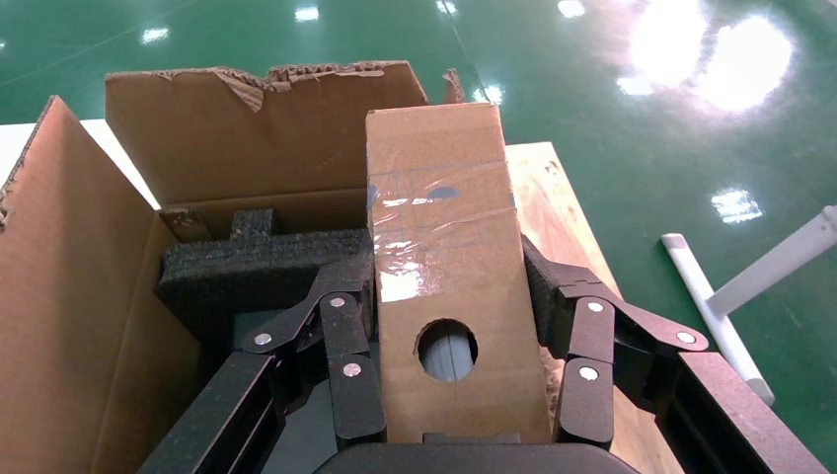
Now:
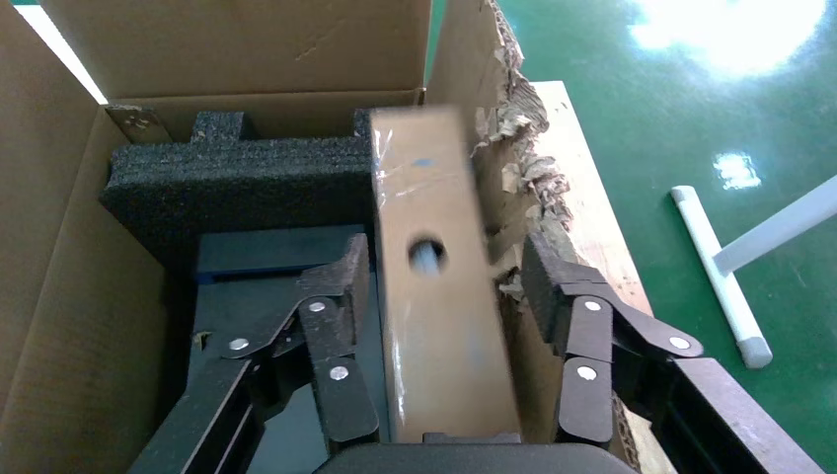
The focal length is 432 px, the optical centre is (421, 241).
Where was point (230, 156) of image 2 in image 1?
[263, 250]
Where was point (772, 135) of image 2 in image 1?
[752, 181]
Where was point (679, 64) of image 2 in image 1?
[659, 119]
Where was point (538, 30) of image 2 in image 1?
[525, 93]
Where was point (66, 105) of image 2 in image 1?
[133, 216]
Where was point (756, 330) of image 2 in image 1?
[756, 372]
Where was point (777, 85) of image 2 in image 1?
[752, 134]
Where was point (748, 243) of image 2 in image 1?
[739, 285]
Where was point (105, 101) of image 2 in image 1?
[158, 207]
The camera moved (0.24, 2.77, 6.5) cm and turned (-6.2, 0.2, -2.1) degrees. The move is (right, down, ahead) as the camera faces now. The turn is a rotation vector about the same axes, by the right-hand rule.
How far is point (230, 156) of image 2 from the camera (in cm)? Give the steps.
In image 1: (263, 250)
Lens distortion: small
Corrected for the turn = (263, 250) rotated by (6.2, -0.2, 2.1) degrees = (261, 197)
Disparity in y = 197 − 156 = 41 px
Pixels from centre = 197 − 241 = -44 px
Depth = (focal length × move down − pixels from centre × move ahead) ÷ disparity = (432 × 2.77 − (-44) × 6.5) ÷ 41 = (1196.64 − (-286)) ÷ 41 = 1482.64 ÷ 41 = 36.2 cm
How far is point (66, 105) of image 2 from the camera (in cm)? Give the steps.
In image 1: (133, 216)
Lens distortion: small
Corrected for the turn = (133, 216) rotated by (6.2, -0.2, 2.1) degrees = (129, 158)
Disparity in x = 129 − 66 = 63 px
Pixels from centre = 129 − 421 = -292 px
Depth = (focal length × move right − pixels from centre × move ahead) ÷ disparity = (432 × 0.24 − (-292) × 6.5) ÷ 63 = (103.68 − (-1898)) ÷ 63 = 2001.68 ÷ 63 = 31.8 cm
